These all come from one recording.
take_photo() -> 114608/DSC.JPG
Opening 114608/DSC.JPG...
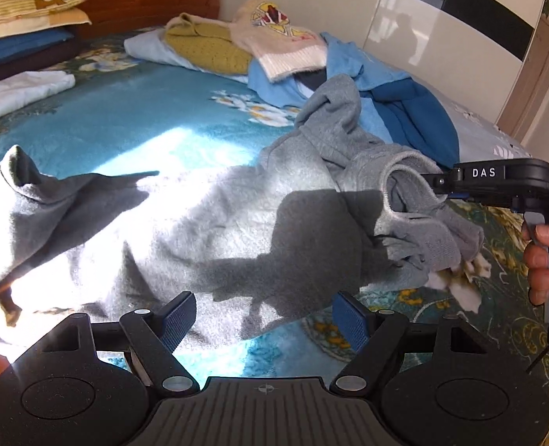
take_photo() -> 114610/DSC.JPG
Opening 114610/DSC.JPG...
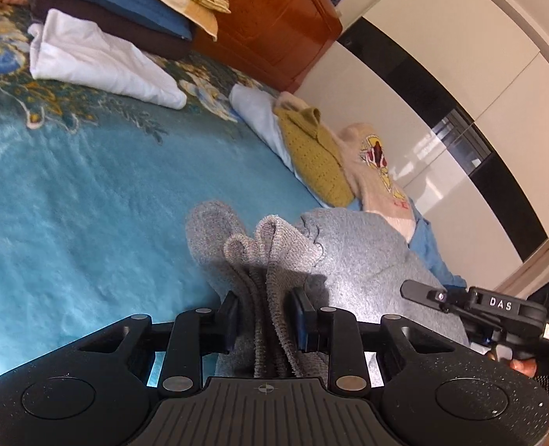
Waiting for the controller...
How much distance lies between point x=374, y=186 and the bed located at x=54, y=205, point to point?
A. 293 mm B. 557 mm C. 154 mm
B.
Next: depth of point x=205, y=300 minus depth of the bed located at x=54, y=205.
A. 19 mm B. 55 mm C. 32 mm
B.
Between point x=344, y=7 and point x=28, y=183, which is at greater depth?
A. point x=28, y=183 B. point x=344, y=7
B.
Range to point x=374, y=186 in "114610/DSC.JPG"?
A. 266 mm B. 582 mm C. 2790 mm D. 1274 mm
B.
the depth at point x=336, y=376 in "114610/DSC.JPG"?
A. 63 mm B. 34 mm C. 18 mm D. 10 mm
A.
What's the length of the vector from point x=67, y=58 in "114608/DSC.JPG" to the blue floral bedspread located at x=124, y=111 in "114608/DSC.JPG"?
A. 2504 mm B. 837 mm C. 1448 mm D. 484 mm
D.
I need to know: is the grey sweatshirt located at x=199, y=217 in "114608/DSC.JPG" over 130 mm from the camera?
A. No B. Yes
B.
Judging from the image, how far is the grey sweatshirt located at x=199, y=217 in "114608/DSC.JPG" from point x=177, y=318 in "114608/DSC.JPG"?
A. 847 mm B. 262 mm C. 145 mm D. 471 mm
C.
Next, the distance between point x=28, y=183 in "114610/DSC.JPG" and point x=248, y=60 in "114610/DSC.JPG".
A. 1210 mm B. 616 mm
A.
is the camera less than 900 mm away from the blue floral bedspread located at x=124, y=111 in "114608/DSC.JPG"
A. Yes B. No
A.
